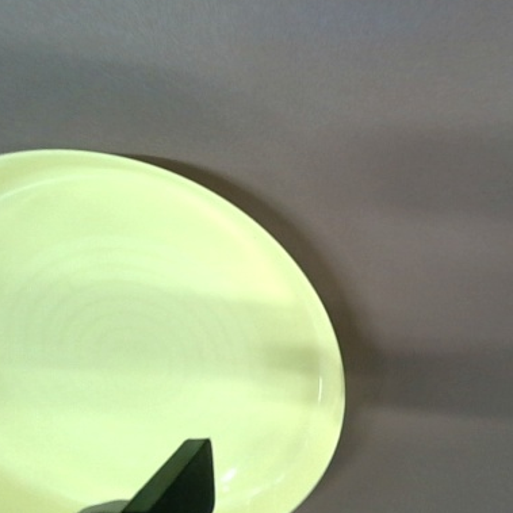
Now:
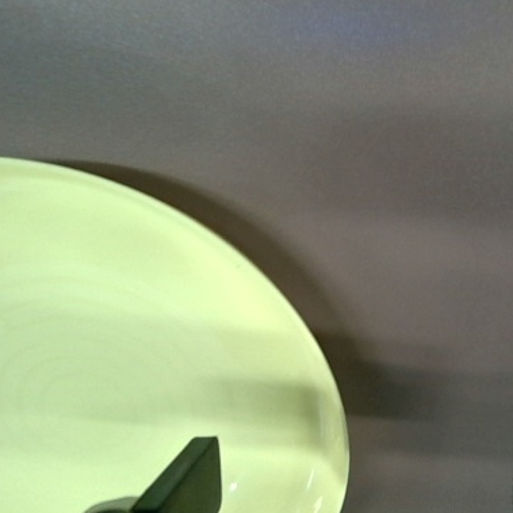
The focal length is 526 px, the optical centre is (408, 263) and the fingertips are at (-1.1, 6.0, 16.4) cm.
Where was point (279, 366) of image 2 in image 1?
[294, 334]
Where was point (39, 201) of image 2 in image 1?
[105, 185]
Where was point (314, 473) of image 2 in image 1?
[318, 421]
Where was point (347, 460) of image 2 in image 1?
[344, 411]
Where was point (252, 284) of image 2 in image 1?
[276, 263]
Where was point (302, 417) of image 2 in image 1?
[309, 379]
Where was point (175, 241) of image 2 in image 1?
[215, 222]
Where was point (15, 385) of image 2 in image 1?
[76, 335]
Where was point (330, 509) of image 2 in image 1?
[329, 449]
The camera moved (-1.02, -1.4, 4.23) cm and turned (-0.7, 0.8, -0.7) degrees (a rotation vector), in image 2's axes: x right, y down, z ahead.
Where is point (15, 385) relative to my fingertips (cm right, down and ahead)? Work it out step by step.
Match in image 1: (76, 335)
Lens distortion: small
Corrected for the turn = (76, 335) rotated by (0.7, -0.8, 0.7) degrees = (65, 325)
Shift in y = 325 - 385 = -60 px
Pixels from centre = 325 - 263 = 62 px
Depth = (focal length · move down - pixels from centre · move ahead) / shift = (526 · (-1.4) - 62 · 4.23) / (-60) = (-736.4 - 262.26) / (-60) = -998.66 / (-60) = 16.6 cm
Right of the camera ≈ -12.6 cm
Down from the camera ≈ 3.9 cm
From the fingertips = (right, down, depth) - fingertips = (-12.6, 3.9, 16.6) - (-1.1, 6.0, 16.4) = (-11.5, -2.1, 0.2) cm
Between the fingers? no
